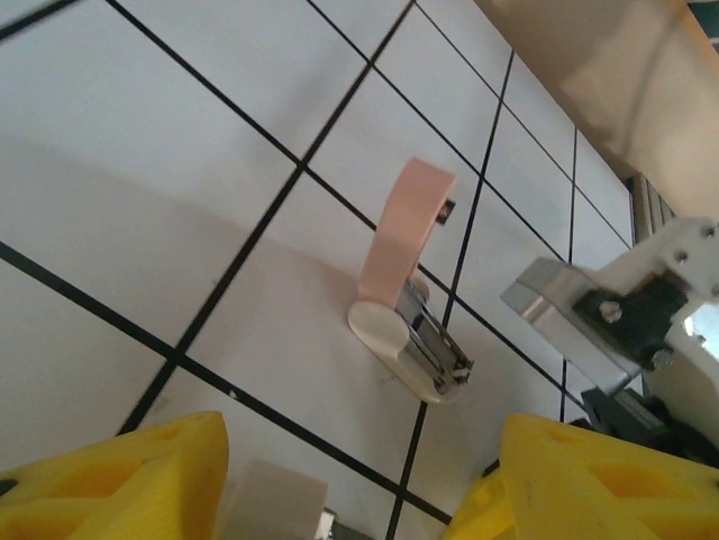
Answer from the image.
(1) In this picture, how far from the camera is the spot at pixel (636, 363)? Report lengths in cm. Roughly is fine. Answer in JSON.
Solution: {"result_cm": 13}
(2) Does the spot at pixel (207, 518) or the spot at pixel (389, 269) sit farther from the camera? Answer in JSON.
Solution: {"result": "spot at pixel (389, 269)"}
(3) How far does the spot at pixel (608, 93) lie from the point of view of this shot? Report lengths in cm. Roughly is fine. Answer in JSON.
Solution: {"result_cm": 47}
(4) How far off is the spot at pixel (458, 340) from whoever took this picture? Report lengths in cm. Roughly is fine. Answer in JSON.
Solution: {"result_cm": 22}
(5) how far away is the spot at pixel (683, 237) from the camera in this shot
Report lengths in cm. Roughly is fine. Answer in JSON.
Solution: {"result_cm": 12}
